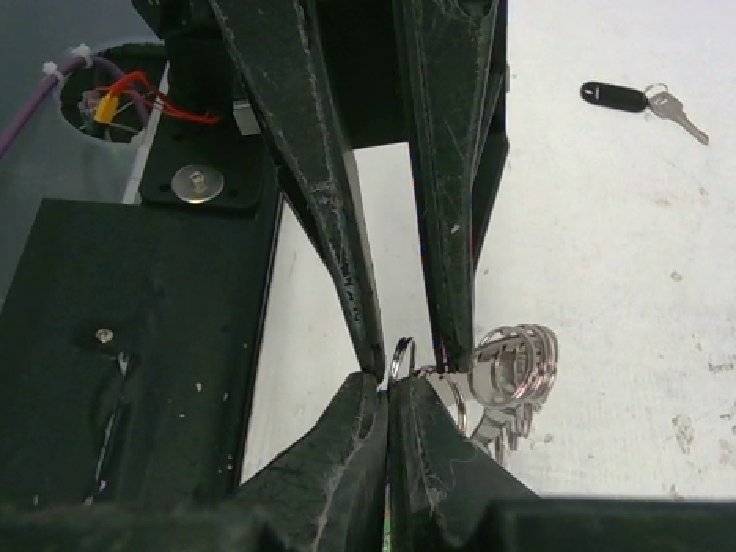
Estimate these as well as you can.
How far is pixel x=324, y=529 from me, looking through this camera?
approximately 6.8 centimetres

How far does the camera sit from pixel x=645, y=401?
approximately 35.8 centimetres

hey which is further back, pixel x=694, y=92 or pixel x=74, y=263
pixel x=694, y=92

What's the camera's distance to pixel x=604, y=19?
approximately 53.7 centimetres

